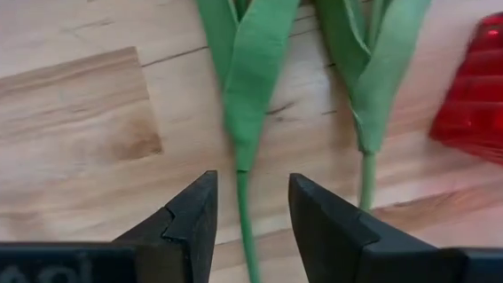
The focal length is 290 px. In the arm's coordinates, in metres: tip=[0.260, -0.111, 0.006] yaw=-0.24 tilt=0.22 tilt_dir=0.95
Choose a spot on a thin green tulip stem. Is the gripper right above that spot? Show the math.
Thin green tulip stem: at (247, 233)
Spot straight below the gripper: (252, 178)
Error right in the picture ≈ -0.002 m
Error up in the picture ≈ -0.024 m
Picture right, in the arm's axes = (cos(yaw), sin(yaw)) = (cos(-0.24), sin(-0.24)) = (0.971, -0.238)
Picture up, in the arm's axes = (-sin(yaw), cos(yaw)) = (0.238, 0.971)
Move = error right × picture right + error up × picture up = -0.002 × (0.971, -0.238) + (-0.024) × (0.238, 0.971) = (-0.008, -0.023) m
Target = tip + move = (0.260, -0.111) + (-0.008, -0.023) = (0.252, -0.134) m
Length of the move = √((-0.008)² + (-0.023)²) = 0.024 m
Lined up (within 0.02 m)? 0.024 ≥ 0.02, so no
